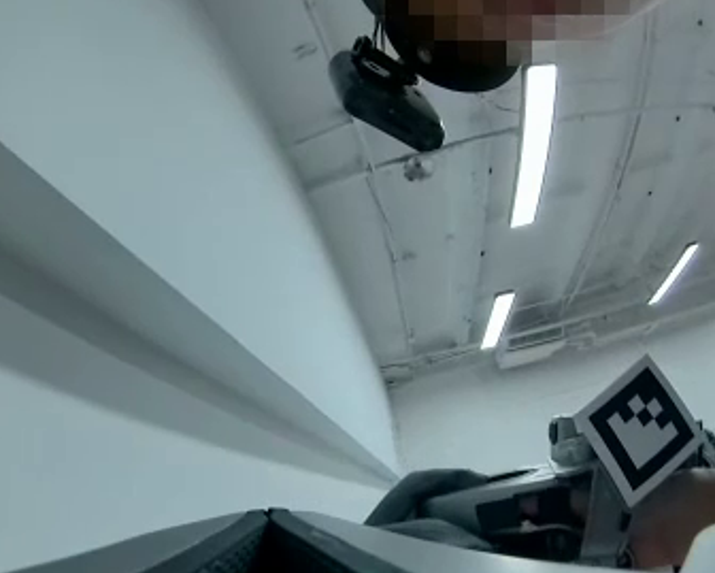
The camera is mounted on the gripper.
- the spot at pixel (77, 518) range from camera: 0.24 meters
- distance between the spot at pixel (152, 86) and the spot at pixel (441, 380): 4.87 meters
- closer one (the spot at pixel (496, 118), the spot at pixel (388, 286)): the spot at pixel (496, 118)
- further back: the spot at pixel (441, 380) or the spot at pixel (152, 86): the spot at pixel (441, 380)
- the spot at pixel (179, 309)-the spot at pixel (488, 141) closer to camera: the spot at pixel (179, 309)
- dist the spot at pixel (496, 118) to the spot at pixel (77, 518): 2.66 meters
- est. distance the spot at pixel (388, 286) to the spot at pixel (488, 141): 1.47 meters
